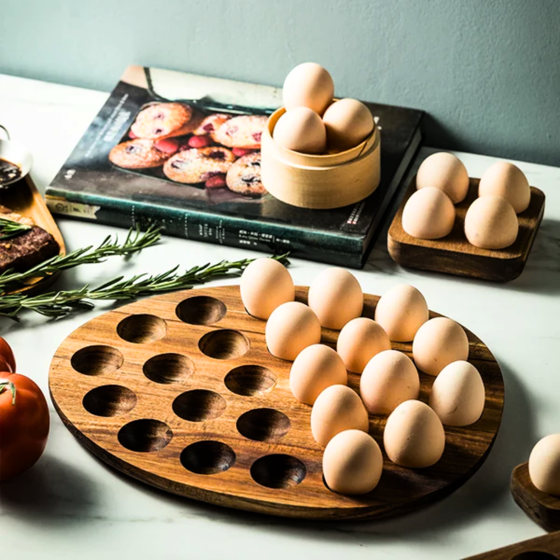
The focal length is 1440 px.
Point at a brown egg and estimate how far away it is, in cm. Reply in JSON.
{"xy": [414, 435], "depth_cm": 99.0}
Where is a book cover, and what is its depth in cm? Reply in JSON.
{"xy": [214, 169], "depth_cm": 128.8}
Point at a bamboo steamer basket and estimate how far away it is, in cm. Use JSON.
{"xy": [319, 172], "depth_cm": 120.9}
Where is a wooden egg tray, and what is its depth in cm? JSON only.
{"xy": [234, 410], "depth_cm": 105.3}
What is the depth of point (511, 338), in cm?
114.4
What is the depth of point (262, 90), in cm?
139.6
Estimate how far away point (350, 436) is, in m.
0.98
